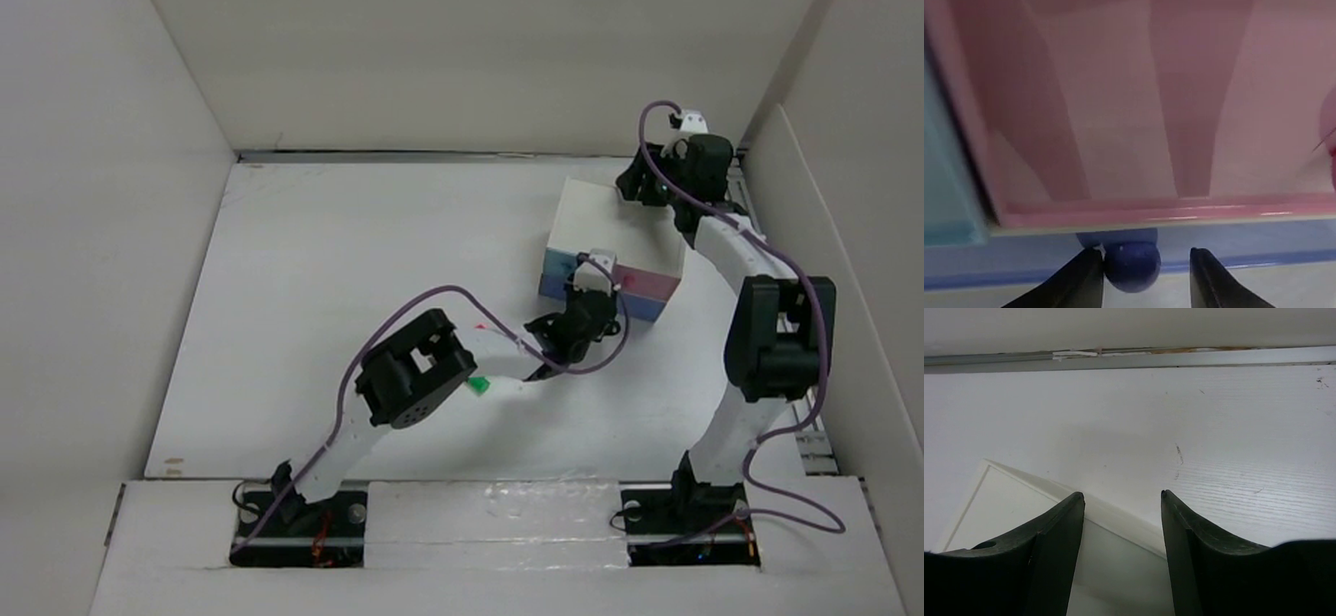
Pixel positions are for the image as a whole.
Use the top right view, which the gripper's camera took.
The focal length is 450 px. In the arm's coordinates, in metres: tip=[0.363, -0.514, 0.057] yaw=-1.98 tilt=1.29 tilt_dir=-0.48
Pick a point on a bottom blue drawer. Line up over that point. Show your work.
Bottom blue drawer: at (930, 270)
Spot straight below the gripper: (1145, 256)
Error right in the picture ≈ -0.070 m
Error up in the picture ≈ -0.003 m
Picture right, in the arm's axes = (cos(yaw), sin(yaw)) = (cos(-1.98), sin(-1.98)) = (-0.398, -0.917)
Picture up, in the arm's axes = (-sin(yaw), cos(yaw)) = (0.917, -0.398)
Move = error right × picture right + error up × picture up = -0.070 × (-0.398, -0.917) + (-0.003) × (0.917, -0.398) = (0.025, 0.065) m
New position = tip + move = (0.363, -0.514) + (0.025, 0.065) = (0.388, -0.449) m
Length of the move = √(0.025² + 0.065²) = 0.070 m
Lined up before moving (within 0.02 m)? 0.070 ≥ 0.02, so no
